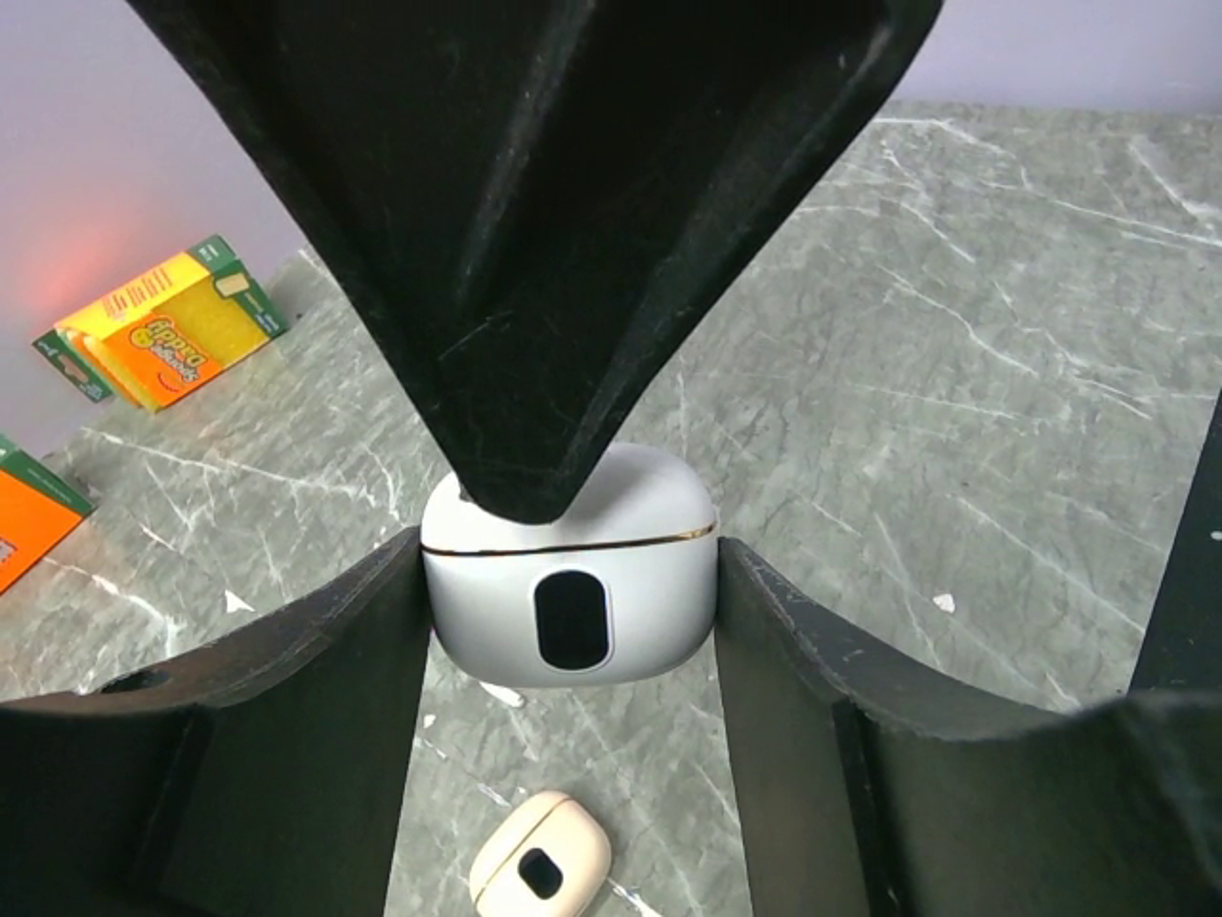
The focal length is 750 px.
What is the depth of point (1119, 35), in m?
0.530
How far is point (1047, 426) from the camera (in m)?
0.374
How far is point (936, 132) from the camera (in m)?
0.565
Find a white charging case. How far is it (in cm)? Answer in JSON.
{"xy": [600, 597], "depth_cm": 12.7}
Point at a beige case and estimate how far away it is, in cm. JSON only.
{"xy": [548, 822], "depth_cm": 29.0}
